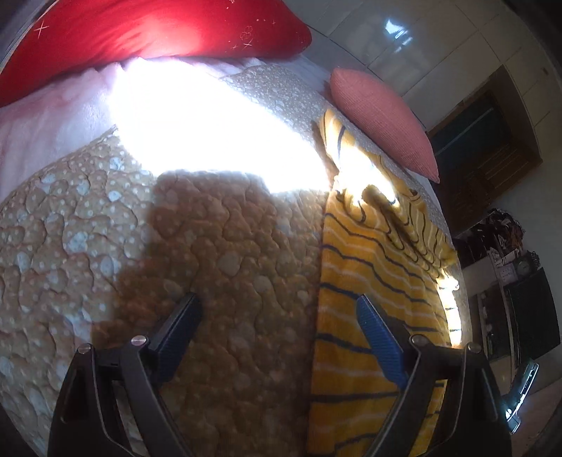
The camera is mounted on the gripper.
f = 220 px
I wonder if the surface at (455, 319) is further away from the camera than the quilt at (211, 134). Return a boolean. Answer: True
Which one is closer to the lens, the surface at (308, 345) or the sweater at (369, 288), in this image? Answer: The surface at (308, 345).
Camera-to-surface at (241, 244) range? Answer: 0.149 m.
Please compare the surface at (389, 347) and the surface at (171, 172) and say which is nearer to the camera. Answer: The surface at (389, 347).
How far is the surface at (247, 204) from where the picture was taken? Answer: 0.170 m.
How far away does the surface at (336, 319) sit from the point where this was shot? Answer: 0.148 m.
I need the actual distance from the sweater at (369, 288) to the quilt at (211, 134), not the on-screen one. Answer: 0.212 m.
